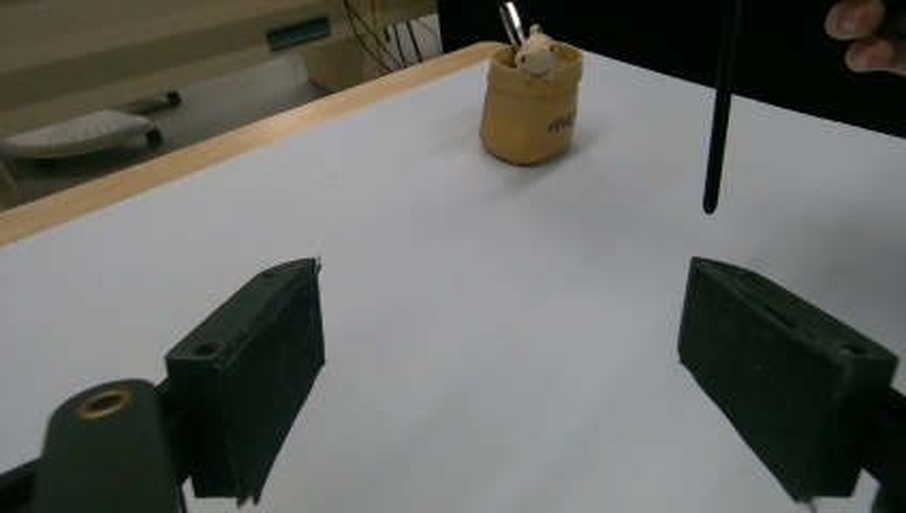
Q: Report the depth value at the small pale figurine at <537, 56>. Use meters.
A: 0.326 m
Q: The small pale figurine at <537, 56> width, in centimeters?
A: 2.6 cm
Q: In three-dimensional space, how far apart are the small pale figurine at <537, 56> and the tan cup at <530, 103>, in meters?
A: 0.038 m
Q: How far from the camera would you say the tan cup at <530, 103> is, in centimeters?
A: 35.6 cm
